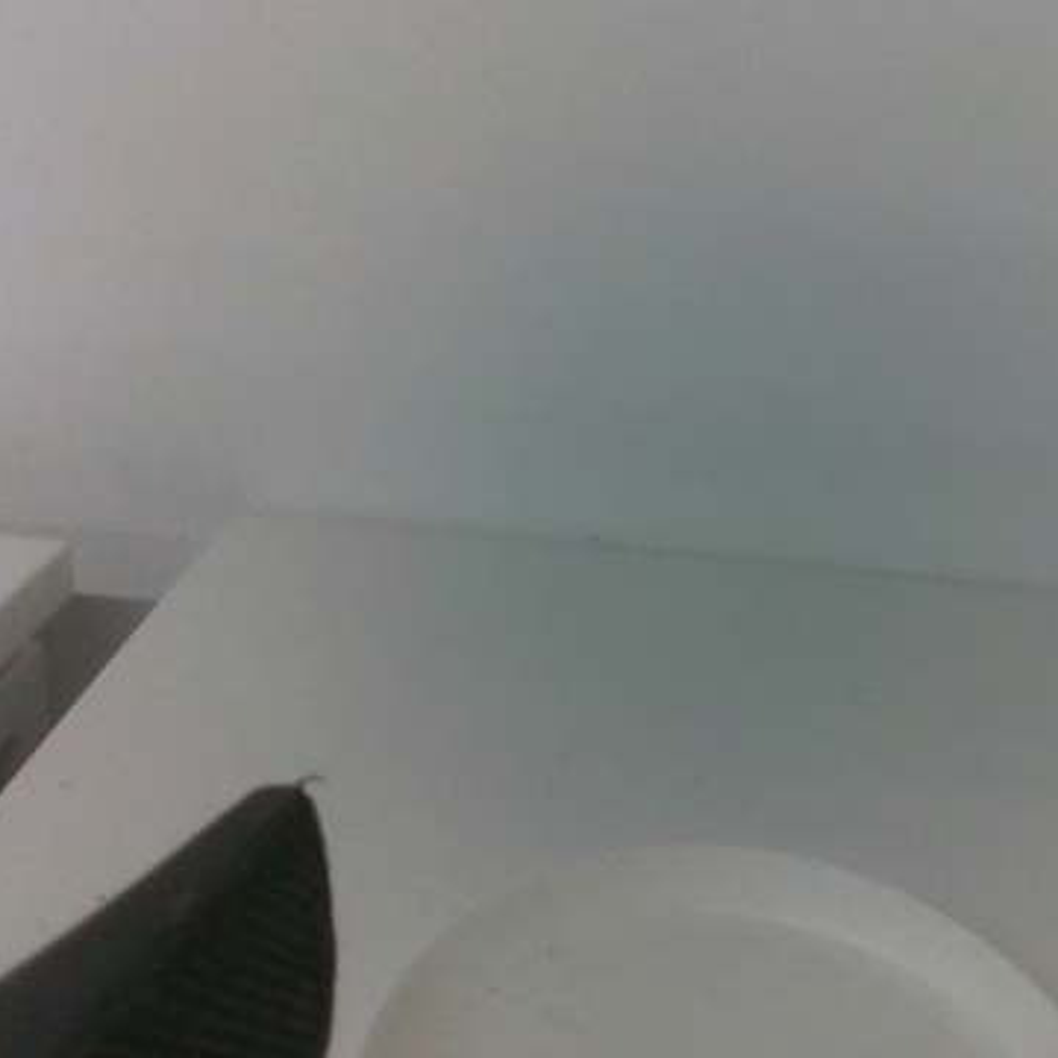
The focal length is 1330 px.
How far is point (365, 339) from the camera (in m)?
0.622
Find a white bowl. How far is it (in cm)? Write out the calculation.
Position in the image: (724, 956)
Opposite edges: (421, 952), (1000, 952)
Apparent span = 1000 - 421 = 579 px
Actual span: about 16.7 cm
Distance = focal length * actual span / apparent span = 1330 * 16.7 / 579 = 38.4 cm
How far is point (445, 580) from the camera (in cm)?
61.2
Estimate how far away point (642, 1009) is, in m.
0.374
